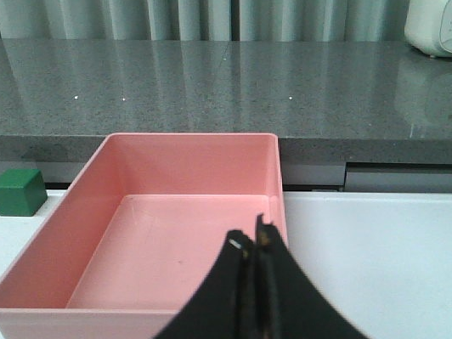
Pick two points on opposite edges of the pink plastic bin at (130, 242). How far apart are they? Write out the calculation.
True span ≈ 37.6 cm
Opposite edges: (2, 333), (267, 134)
Span in the image = √((267 - 2)² + (333 - 134)²) = 331 px
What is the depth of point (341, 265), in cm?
50.2
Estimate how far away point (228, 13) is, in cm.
114.1
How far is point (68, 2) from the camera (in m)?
1.15
